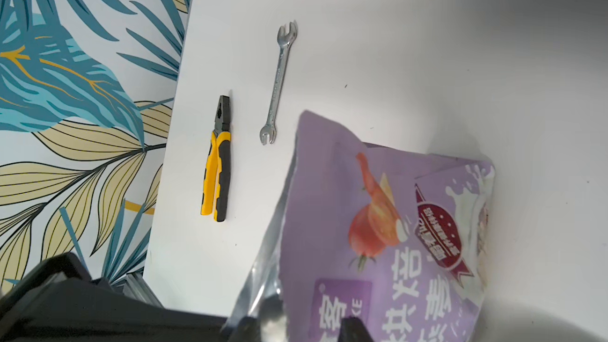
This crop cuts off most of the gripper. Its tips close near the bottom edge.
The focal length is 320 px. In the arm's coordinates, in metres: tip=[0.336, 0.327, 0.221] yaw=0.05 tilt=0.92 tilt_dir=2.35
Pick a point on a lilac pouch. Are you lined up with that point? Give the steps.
Lilac pouch: pixel (372, 249)
Where the gripper would land, going straight down: (313, 327)
Gap right in the image ≈ 0.005 m
Gap up in the image ≈ 0.020 m
Image right, in the arm's axes = (cos(yaw), sin(yaw)) = (cos(0.05), sin(0.05)) = (0.999, 0.050)
Image up, in the arm's axes = (-sin(yaw), cos(yaw)) = (-0.050, 0.999)
Move = gap right × image right + gap up × image up = 0.005 × (0.999, 0.050) + 0.020 × (-0.050, 0.999) = (0.004, 0.020) m
Goal = tip + move = (0.336, 0.327) + (0.004, 0.020) = (0.340, 0.347) m
Length of the move = √(0.004² + 0.020²) = 0.02040 m
Lined up (within 0.02 m)? 0.02040 ≥ 0.02, so no
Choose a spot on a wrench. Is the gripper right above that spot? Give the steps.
Wrench: pixel (285, 37)
Where the gripper would land, going straight down: (313, 327)
Gap right in the image ≈ -0.198 m
Gap up in the image ≈ 0.240 m
Image right, in the arm's axes = (cos(yaw), sin(yaw)) = (cos(0.05), sin(0.05)) = (0.999, 0.050)
Image up, in the arm's axes = (-sin(yaw), cos(yaw)) = (-0.050, 0.999)
Move = gap right × image right + gap up × image up = -0.198 × (0.999, 0.050) + 0.240 × (-0.050, 0.999) = (-0.210, 0.230) m
Goal = tip + move = (0.336, 0.327) + (-0.210, 0.230) = (0.126, 0.557) m
Length of the move = √((-0.210)² + 0.230²) = 0.311 m
Lined up (within 0.02 m)? 0.311 ≥ 0.02, so no
